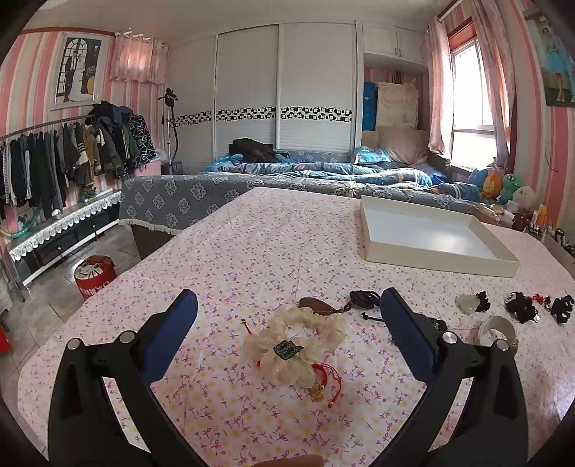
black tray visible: 0
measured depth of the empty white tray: 40.3 centimeters
